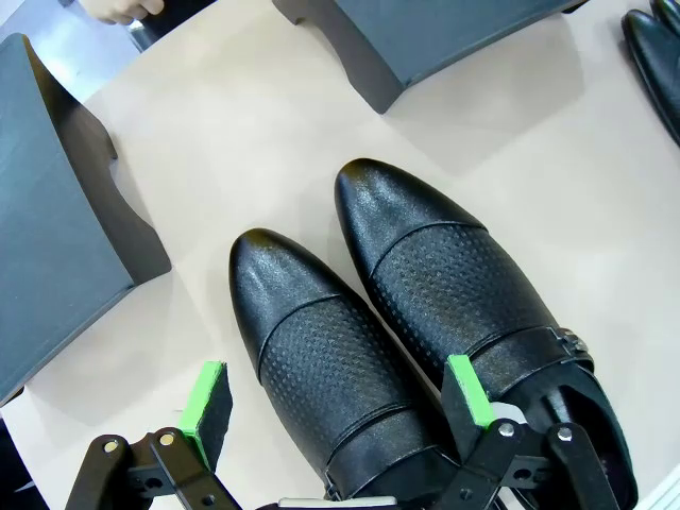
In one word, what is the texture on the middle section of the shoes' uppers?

Woven

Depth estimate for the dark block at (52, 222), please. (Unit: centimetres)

19.9 cm

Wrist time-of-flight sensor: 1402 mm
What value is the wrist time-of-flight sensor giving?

The wrist time-of-flight sensor reads 1402 mm.

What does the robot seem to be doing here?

Handling a pair of shoes

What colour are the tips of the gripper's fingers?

Bright green and black

